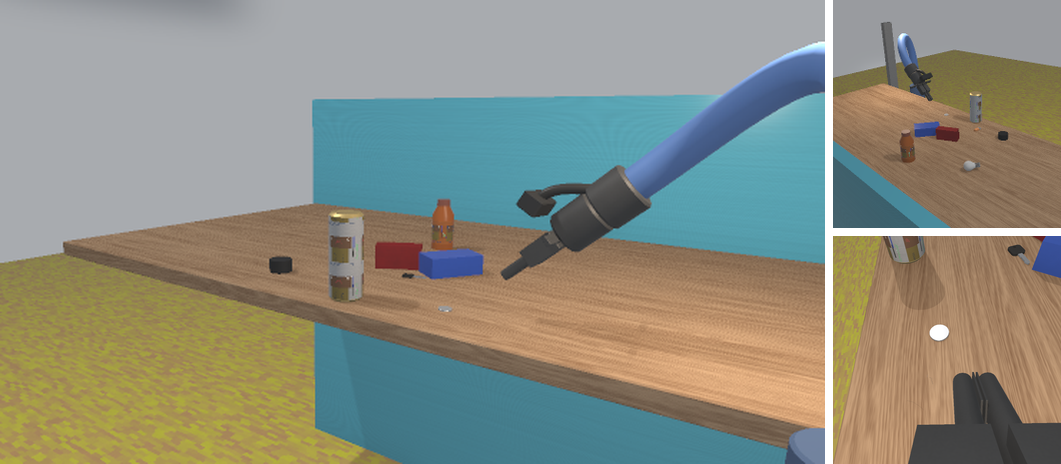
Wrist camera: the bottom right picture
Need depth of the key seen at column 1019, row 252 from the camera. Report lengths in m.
0.250 metres
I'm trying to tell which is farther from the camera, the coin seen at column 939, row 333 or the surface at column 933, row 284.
the surface at column 933, row 284
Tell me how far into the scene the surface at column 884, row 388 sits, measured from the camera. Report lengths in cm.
16.3 centimetres
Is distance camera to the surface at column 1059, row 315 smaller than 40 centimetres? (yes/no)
yes
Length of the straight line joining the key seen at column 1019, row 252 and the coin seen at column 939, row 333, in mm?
172 millimetres
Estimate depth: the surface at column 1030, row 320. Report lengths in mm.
192 millimetres
